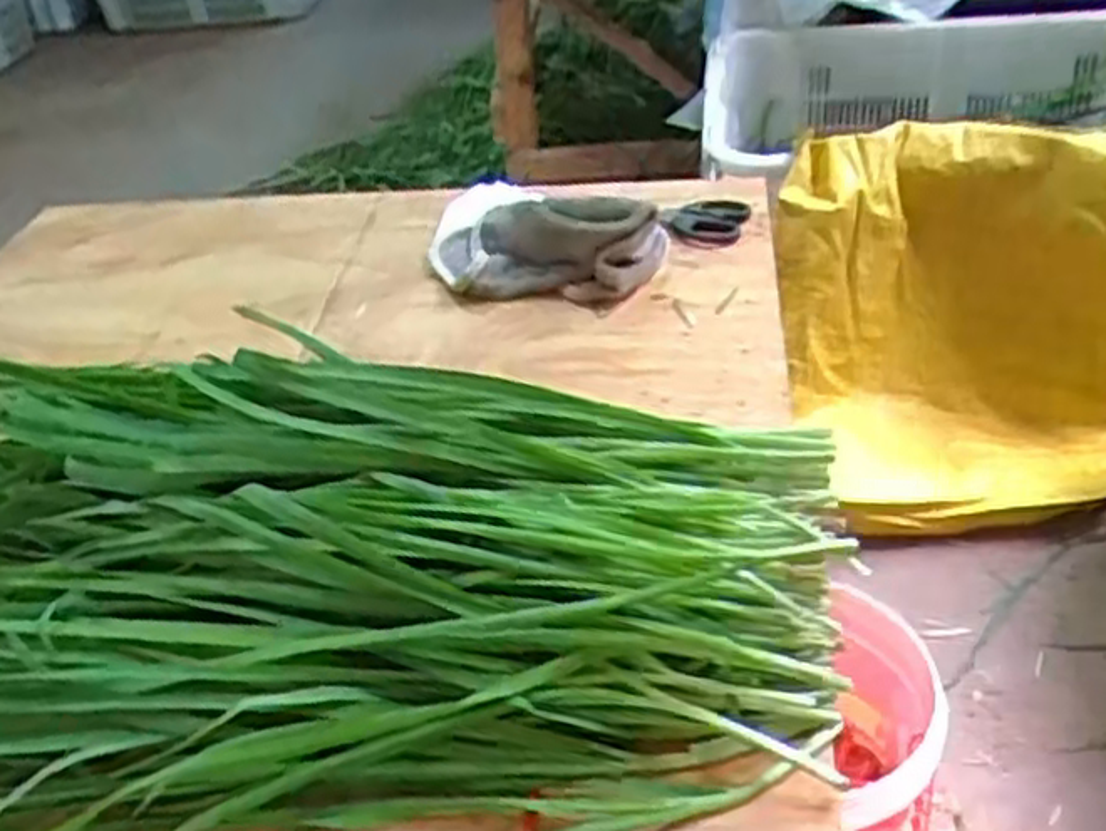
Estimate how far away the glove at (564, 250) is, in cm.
78.4
